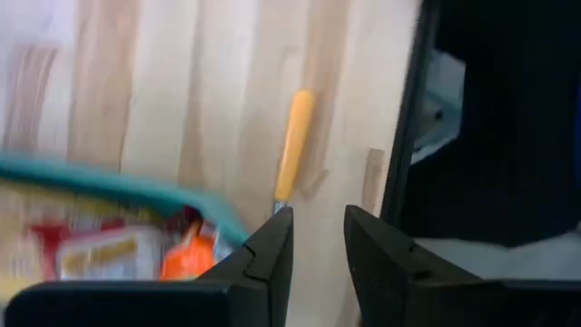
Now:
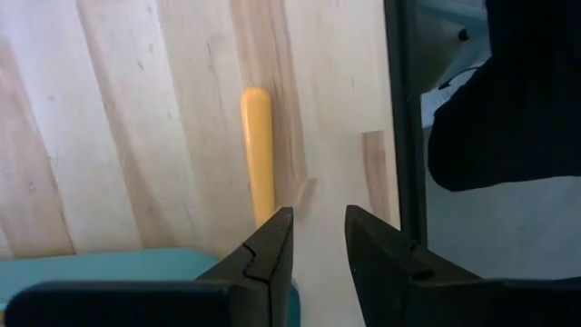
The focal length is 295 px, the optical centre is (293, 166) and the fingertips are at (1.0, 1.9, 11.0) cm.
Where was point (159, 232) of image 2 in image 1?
[195, 179]
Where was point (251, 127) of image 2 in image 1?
[294, 118]
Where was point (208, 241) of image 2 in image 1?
[230, 198]
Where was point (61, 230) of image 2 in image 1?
[116, 152]
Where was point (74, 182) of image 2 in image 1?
[144, 120]
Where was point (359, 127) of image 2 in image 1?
[370, 143]
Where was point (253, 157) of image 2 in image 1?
[289, 142]
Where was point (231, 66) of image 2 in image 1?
[294, 70]
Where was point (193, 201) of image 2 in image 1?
[231, 162]
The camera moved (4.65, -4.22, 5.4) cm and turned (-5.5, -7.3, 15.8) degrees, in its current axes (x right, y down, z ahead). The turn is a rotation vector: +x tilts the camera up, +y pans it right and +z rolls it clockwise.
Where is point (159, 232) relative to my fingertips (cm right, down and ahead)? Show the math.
Match in image 1: (195, 179)
Lens distortion: small
Without the rotation = (195, 179) rotated by (5.5, 7.3, -15.8) degrees = (238, 171)
Shift in x = 238 - 159 = 79 px
Pixels from centre = 238 - 293 = -55 px
Depth = (focal length * move right - pixels from centre * move ahead) / shift = (295 * 4.65 - (-55) * 5.4) / 79 = (1371.75 - (-297)) / 79 = 1668.75 / 79 = 21.1 cm
Right of the camera = (x - centre x) * depth / focal length = (159 - 293) * 21.1 / 295 = -9.6 cm
Down from the camera = (y - centre y) * depth / focal length = (232 - 166) * 21.1 / 295 = 4.7 cm
From the fingertips = (right, down, depth) - fingertips = (-9.6, 4.7, 21.1) - (1.0, 1.9, 11.0) = (-10.6, 2.8, 10.1) cm
Would closing now pinch that exact spot? no
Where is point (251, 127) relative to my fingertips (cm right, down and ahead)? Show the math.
Match in image 1: (294, 118)
Lens distortion: small
Without the rotation = (294, 118) rotated by (5.5, 7.3, -15.8) degrees = (314, 85)
Shift in x = 314 - 251 = 63 px
Pixels from centre = 314 - 293 = 21 px
Depth = (focal length * move right - pixels from centre * move ahead) / shift = (295 * 4.65 - 21 * 5.4) / 63 = (1371.75 - 113.4) / 63 = 1258.35 / 63 = 20.0 cm
Right of the camera = (x - centre x) * depth / focal length = (251 - 293) * 20.0 / 295 = -2.8 cm
Down from the camera = (y - centre y) * depth / focal length = (127 - 166) * 20.0 / 295 = -2.6 cm
From the fingertips = (right, down, depth) - fingertips = (-2.8, -2.6, 20.0) - (1.0, 1.9, 11.0) = (-3.8, -4.5, 9.0) cm
Would closing now pinch that exact spot? no
